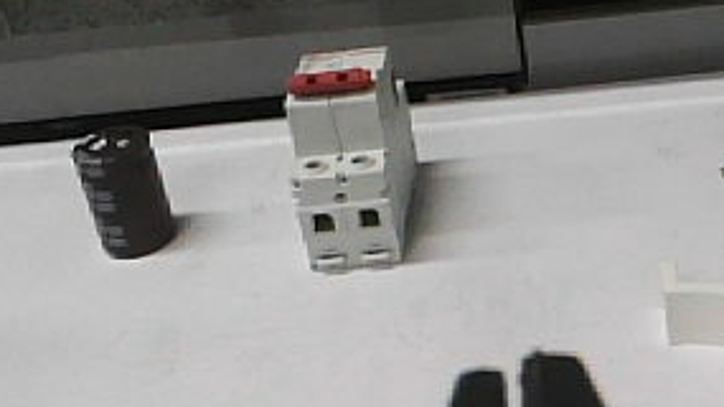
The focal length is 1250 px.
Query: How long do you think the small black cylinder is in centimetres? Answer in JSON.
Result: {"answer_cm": 5.3}
